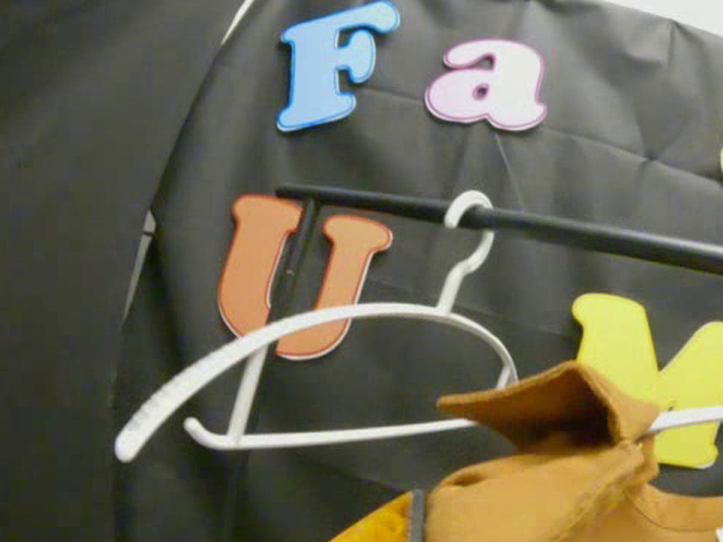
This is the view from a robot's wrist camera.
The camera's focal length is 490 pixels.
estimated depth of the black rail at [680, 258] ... 8 in
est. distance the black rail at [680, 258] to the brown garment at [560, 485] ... 6 in
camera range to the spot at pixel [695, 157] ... 26 in
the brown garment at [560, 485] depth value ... 5 in
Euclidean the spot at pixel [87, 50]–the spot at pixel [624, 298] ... 40 in
